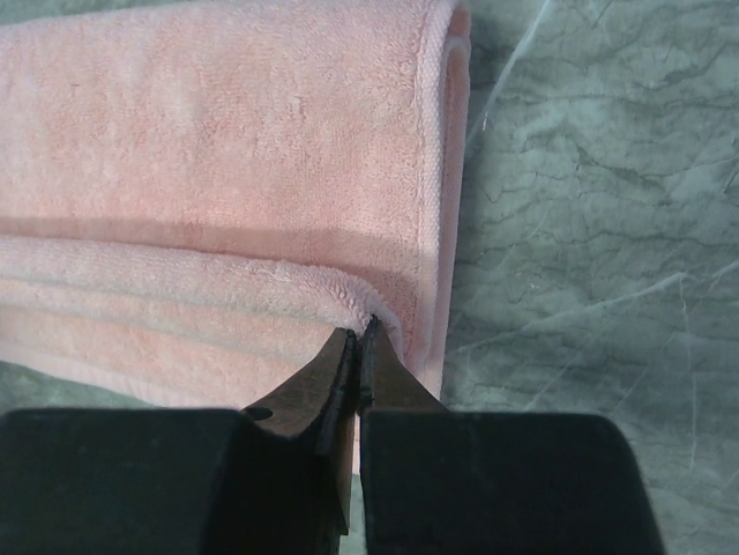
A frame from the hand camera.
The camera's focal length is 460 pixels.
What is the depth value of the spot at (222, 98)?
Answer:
approx. 17.4 cm
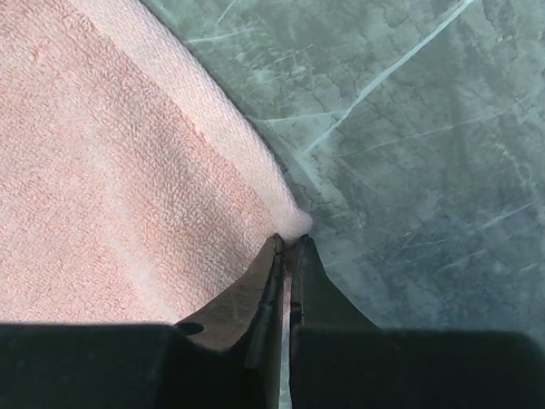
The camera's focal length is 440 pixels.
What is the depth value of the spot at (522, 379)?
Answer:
approx. 3.0 cm
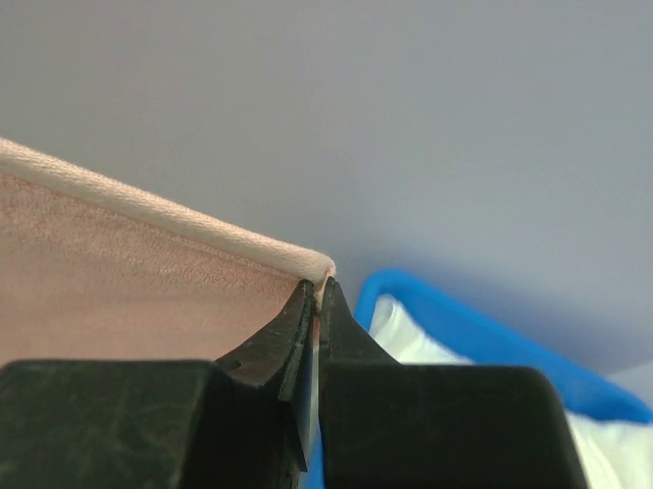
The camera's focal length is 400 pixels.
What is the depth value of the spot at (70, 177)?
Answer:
approx. 12.7 cm
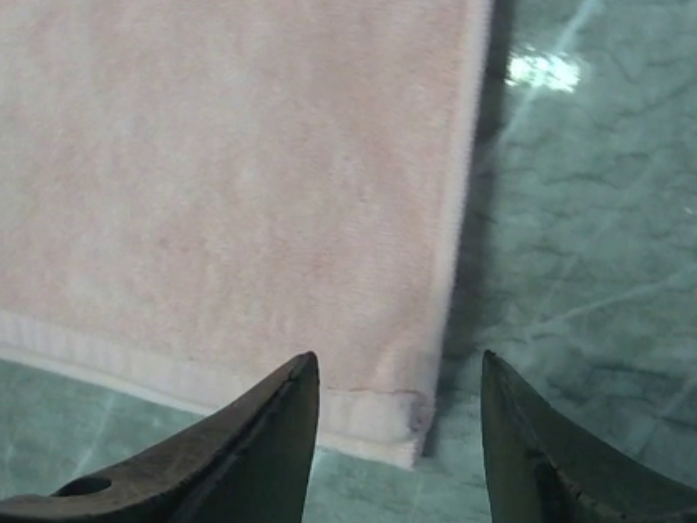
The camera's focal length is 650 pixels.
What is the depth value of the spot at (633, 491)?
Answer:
approx. 6.9 cm
